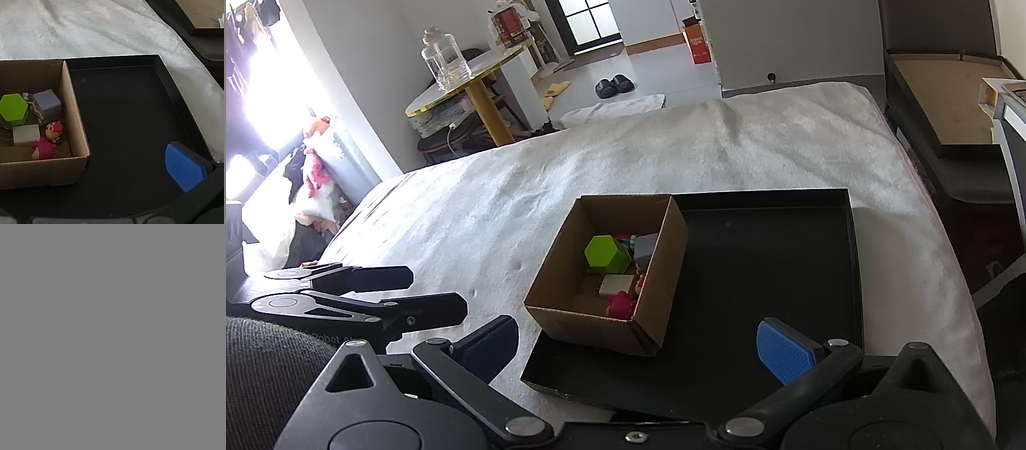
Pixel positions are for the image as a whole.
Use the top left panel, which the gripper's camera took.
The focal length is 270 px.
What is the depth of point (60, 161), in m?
0.335
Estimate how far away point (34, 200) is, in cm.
37.4
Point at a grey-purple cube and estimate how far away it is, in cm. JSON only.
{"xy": [48, 102], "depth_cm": 45.3}
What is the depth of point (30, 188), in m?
0.387
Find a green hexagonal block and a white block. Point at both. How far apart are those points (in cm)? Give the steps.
Green hexagonal block: at (11, 109), depth ≈ 42.0 cm
White block: at (26, 134), depth ≈ 43.4 cm
Offset across the image ≈ 4.8 cm
Depth offset = 43.4 - 42.0 = 1.4 cm
Distance = sqrt(offset across the image^2 + depth offset^2) = sqrt(4.8^2 + 1.4^2) = 5.0 cm
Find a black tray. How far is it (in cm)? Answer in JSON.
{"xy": [132, 114], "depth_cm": 52.4}
